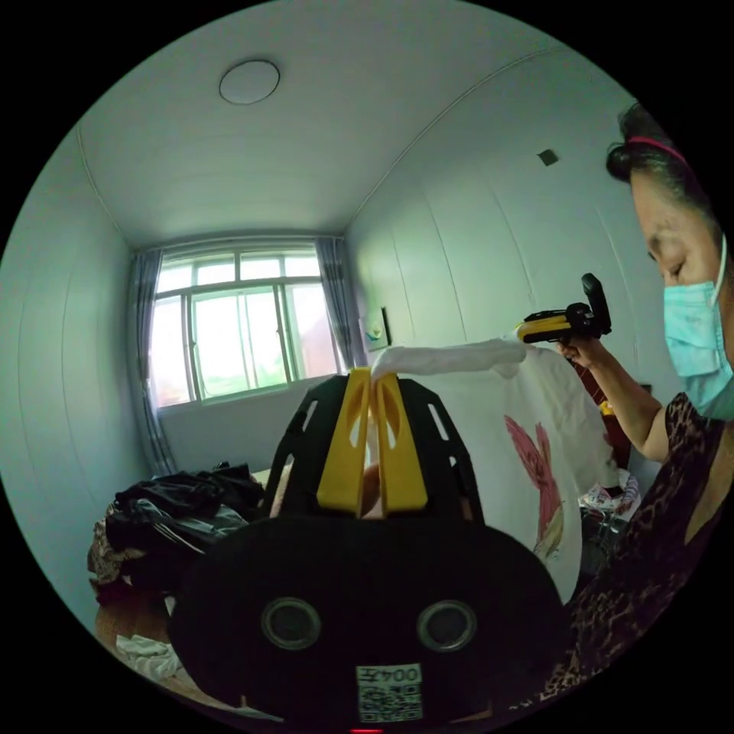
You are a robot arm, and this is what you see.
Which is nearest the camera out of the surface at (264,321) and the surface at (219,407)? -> The surface at (219,407)
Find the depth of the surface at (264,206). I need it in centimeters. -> 199 centimeters
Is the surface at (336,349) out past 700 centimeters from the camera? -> No
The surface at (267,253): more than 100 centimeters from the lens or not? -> Yes
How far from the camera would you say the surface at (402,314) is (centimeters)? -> 221 centimeters
